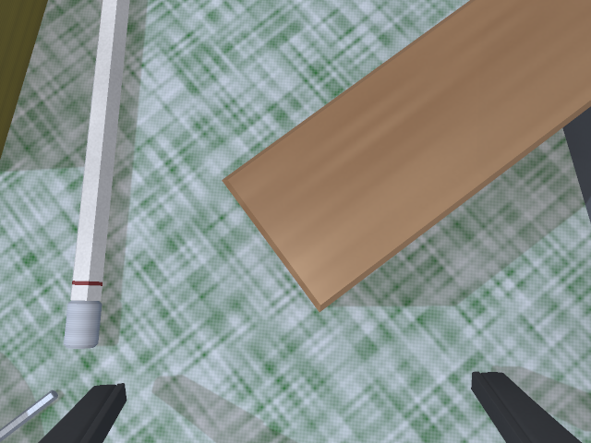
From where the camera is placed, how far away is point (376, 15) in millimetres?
158

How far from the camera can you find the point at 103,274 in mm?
147

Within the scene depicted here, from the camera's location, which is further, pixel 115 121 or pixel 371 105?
pixel 115 121

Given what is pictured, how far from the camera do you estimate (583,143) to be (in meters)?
0.140

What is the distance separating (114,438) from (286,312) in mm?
64

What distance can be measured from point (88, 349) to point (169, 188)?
0.056 metres

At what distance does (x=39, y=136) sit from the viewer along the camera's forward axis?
0.510 ft

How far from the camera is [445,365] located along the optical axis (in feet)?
0.456

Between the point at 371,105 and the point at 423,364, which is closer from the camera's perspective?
the point at 371,105

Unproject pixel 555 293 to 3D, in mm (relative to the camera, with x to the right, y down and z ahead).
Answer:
(79, 22, 141)

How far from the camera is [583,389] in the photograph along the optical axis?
0.136m

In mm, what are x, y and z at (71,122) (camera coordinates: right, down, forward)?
(-75, -33, 156)

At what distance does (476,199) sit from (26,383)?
0.151m

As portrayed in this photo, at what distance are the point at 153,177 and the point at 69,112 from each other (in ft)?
0.123

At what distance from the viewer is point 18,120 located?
0.157 meters

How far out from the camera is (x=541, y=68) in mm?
97

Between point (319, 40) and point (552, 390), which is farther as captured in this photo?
point (319, 40)
